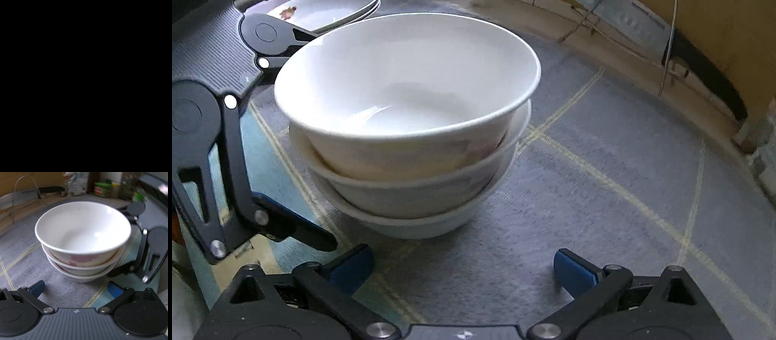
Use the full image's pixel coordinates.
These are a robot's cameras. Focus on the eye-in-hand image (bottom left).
(1) farther from camera: the point at 19,204 than the grey mat at 16,262?
a: Yes
b: No
Solution: a: Yes
(2) For this image, determine the depth of the point at 36,272.
a: 0.16 m
b: 0.27 m
c: 0.09 m
Solution: a: 0.16 m
(3) how far away is the grey mat at 16,262 from the point at 15,255
a: 0.02 m
b: 0.01 m
Solution: a: 0.02 m
(4) How far is the point at 55,297 from where the picture was taken?
a: 0.14 m
b: 0.08 m
Solution: a: 0.14 m
